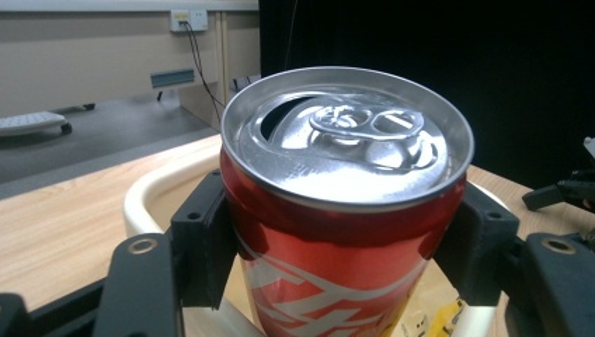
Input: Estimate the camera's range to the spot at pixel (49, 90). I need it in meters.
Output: Roughly 1.147 m.
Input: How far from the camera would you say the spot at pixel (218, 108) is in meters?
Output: Roughly 1.709 m.
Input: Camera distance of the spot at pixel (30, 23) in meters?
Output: Roughly 1.028 m.
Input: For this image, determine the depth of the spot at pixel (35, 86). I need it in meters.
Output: Roughly 1.114 m.
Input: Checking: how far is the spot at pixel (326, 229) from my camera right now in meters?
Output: Roughly 0.061 m.
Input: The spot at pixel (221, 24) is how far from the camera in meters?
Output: Roughly 1.472 m.
